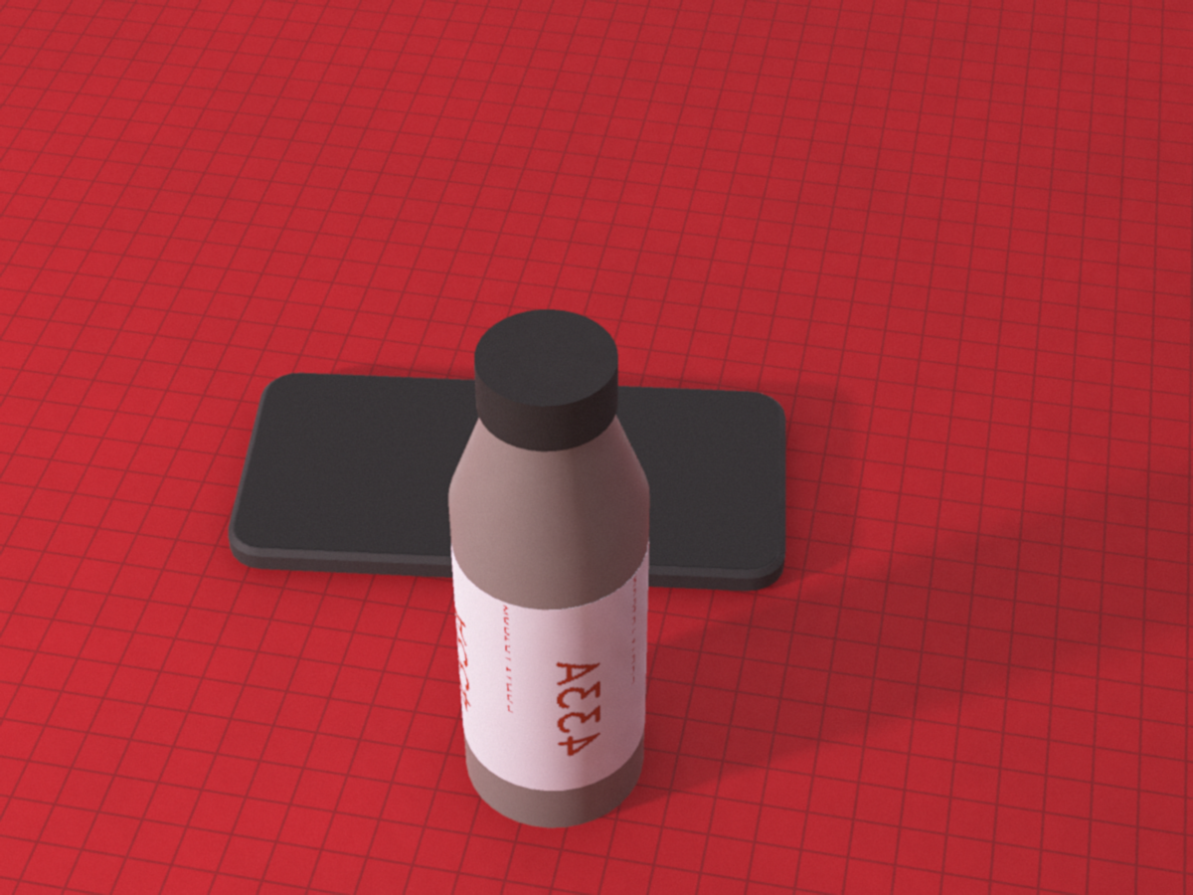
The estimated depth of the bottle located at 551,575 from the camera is forty-seven centimetres.
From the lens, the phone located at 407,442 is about sixty-two centimetres away.
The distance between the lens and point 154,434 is sixty-three centimetres.
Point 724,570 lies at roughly fifty-eight centimetres from the camera.
